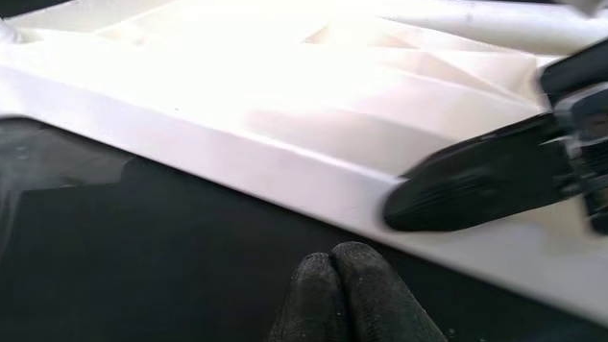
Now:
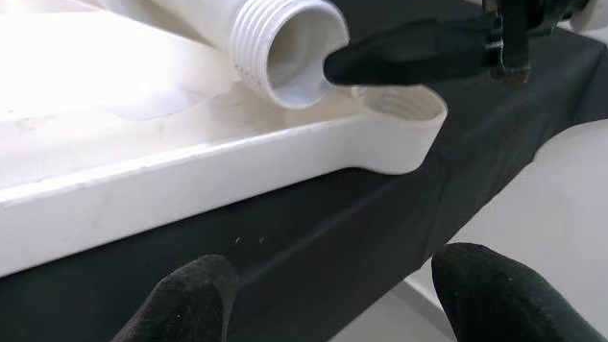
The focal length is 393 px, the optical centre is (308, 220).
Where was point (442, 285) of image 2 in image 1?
on the gripper
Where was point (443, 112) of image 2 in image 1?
out of view
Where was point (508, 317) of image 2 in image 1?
on the gripper
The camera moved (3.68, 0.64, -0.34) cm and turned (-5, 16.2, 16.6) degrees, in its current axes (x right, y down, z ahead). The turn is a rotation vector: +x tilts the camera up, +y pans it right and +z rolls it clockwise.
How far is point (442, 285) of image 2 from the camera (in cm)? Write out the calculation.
In image 1: it moves with the camera, so can't triangulate
Depth ≈ 9.3 cm
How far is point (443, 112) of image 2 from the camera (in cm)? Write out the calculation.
In image 1: out of view, so can't triangulate
Depth ≈ 23.2 cm
